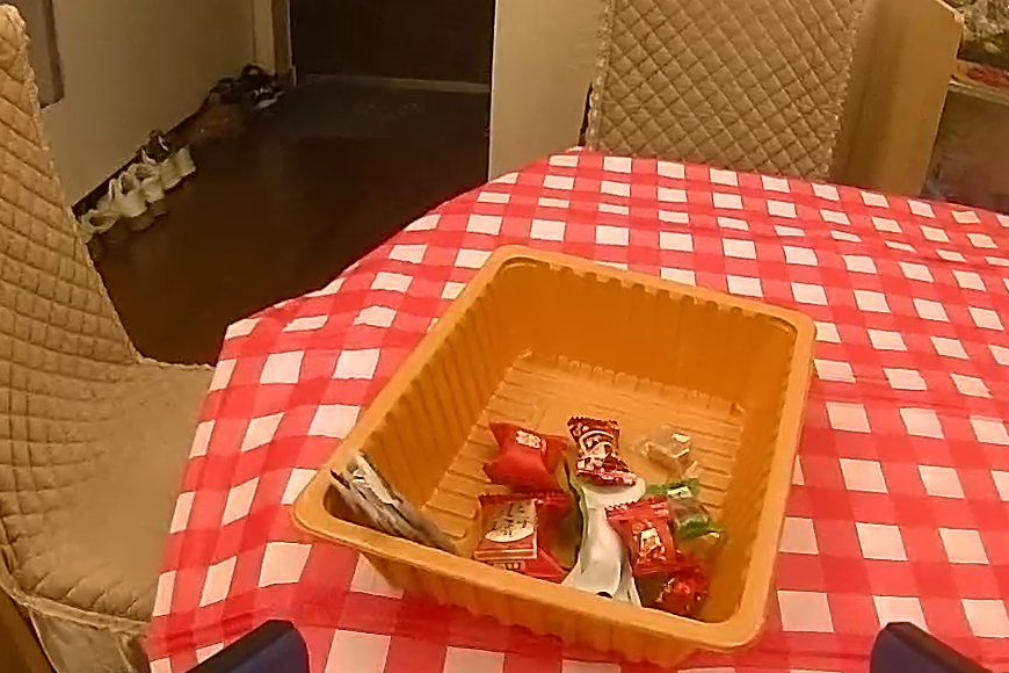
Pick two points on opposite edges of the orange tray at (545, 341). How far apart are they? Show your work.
Real span ~ 21.4 cm
Edge pixels: (372, 403), (784, 502)
Apparent span = sqrt((784 - 372)**2 + (502 - 403)**2) = 424 px
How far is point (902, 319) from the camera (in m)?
0.679
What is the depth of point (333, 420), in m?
0.523
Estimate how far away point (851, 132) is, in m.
1.611
